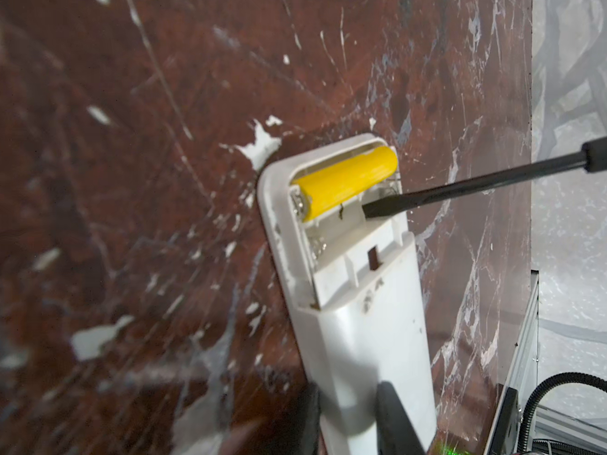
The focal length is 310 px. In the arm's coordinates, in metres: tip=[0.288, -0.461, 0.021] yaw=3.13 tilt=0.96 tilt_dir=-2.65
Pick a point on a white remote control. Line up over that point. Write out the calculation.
White remote control: pixel (360, 312)
Where the gripper would land: (344, 402)
Gap right in the picture ≈ 0.001 m
Gap up in the picture ≈ 0.027 m
Picture right, in the arm's axes = (cos(yaw), sin(yaw)) = (cos(3.13), sin(3.13)) = (-1.000, 0.012)
Picture up, in the arm's axes = (-sin(yaw), cos(yaw)) = (-0.012, -1.000)
Move = gap right * picture right + gap up * picture up = 0.001 * (-1.000, 0.012) + 0.027 * (-0.012, -1.000) = (-0.001, -0.027) m
Goal = tip + move = (0.288, -0.461) + (-0.001, -0.027) = (0.287, -0.488) m
Length of the move = sqrt((-0.001)^2 + (-0.027)^2) = 0.027 m
Lined up before moving (within 0.02 m)? 0.027 >= 0.02, so no
